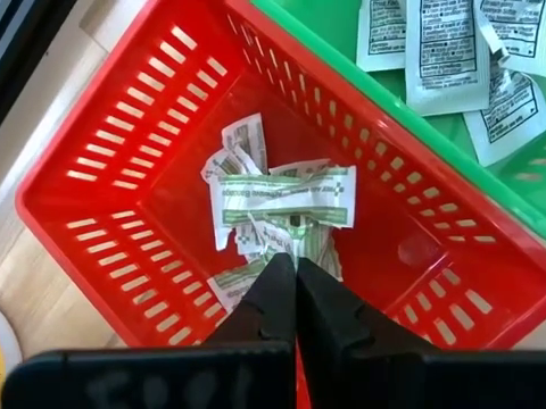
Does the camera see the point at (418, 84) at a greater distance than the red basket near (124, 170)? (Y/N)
N
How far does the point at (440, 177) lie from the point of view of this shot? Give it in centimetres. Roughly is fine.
10 centimetres
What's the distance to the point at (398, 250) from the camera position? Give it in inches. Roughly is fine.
6 inches
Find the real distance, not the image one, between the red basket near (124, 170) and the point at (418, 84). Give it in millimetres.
131 millimetres
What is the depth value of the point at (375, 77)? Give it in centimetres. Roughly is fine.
16 centimetres
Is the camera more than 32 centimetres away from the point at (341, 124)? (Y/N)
N
